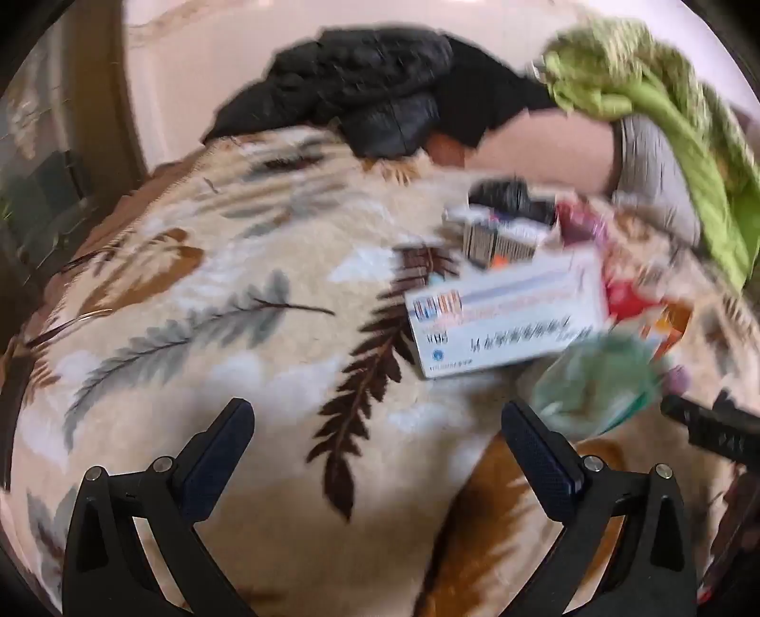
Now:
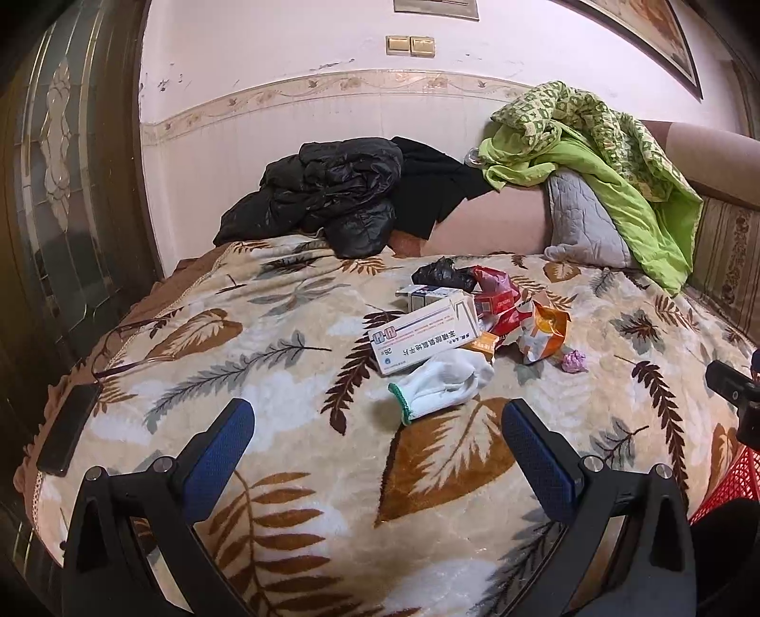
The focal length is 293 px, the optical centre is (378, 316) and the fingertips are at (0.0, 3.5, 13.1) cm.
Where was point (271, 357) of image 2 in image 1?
[229, 324]
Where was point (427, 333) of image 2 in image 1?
[520, 314]
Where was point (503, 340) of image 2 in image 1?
[610, 336]
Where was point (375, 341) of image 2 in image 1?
[419, 313]
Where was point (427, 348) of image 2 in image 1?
[517, 342]
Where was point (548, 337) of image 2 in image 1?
[661, 342]
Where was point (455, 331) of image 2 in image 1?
[572, 318]
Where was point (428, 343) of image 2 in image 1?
[520, 333]
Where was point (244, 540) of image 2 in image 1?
out of view
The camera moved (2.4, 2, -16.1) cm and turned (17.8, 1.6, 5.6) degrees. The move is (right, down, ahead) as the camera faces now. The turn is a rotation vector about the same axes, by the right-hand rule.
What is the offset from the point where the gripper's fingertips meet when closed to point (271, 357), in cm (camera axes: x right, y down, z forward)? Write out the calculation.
In image 1: (229, 324)
Lens distortion: small
With the camera's turn undone = (229, 324) rotated by (-17.8, -1.6, -5.6) degrees = (214, 436)
Disparity in y = 436 - 357 = 79 px
Pixels from centre = 436 - 316 = 120 px
Depth = (focal length * move down - pixels from centre * move ahead) / disparity = (293 * 2 - 120 * (-16.1)) / 79 = (586 - (-1932)) / 79 = 2518 / 79 = 31.9 cm
Right of the camera ≈ -12.3 cm
Down from the camera ≈ 4.8 cm
From the fingertips = (right, down, depth) - fingertips = (-12.3, 4.8, 31.9) - (0.0, 3.5, 13.1) = (-12.3, 1.3, 18.8) cm
Is that point where the fingertips would close? no
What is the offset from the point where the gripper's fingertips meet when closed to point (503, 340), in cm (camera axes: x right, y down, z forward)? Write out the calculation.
In image 1: (610, 336)
Lens distortion: too large to triangulate
Depth by eye ≈ 33.1 cm
Right of the camera ≈ 15.2 cm
Down from the camera ≈ 3.0 cm
From the fingertips = (right, down, depth) - fingertips = (15.2, 3.0, 33.1) - (0.0, 3.5, 13.1) = (15.2, -0.5, 20.0) cm
Is that point where the fingertips would close? no
